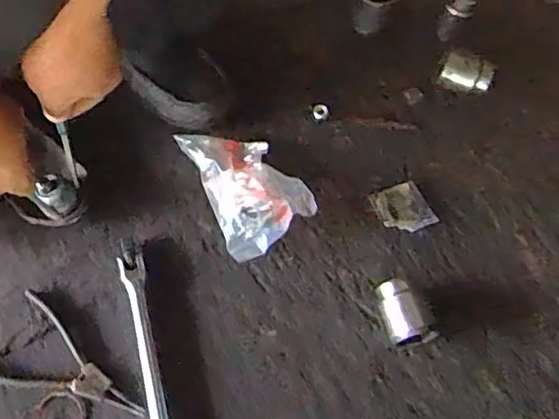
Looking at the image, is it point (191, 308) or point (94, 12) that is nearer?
point (94, 12)

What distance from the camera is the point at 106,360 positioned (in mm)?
576

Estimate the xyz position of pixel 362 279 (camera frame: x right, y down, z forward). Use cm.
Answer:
(8.7, 7.4, 65.3)

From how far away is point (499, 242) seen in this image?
0.698 metres

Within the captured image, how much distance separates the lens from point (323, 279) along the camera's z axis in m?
0.650

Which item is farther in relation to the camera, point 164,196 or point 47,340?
point 164,196

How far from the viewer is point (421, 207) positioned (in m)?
0.694

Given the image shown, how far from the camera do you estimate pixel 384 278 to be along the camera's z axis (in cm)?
65.1

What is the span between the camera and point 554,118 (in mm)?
804

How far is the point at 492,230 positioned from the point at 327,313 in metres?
0.217

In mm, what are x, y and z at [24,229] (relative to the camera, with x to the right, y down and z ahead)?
(-283, 23, 627)

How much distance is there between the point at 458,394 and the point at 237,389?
21.5 centimetres

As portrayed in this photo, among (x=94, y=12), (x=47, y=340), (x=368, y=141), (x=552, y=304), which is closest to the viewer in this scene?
(x=94, y=12)

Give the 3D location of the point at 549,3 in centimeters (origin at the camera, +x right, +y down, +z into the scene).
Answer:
(36.8, -28.4, 85.2)

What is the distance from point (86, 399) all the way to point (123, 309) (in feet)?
0.306

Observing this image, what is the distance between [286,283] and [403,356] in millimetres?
135

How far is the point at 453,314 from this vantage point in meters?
0.642

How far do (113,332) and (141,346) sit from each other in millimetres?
34

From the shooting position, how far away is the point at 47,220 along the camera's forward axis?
2.026ft

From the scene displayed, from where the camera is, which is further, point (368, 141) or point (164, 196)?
point (368, 141)

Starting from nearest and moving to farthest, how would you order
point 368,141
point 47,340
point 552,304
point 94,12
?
point 94,12 → point 47,340 → point 552,304 → point 368,141

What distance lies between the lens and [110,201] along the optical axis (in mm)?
662

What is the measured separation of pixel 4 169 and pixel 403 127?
1.633 ft
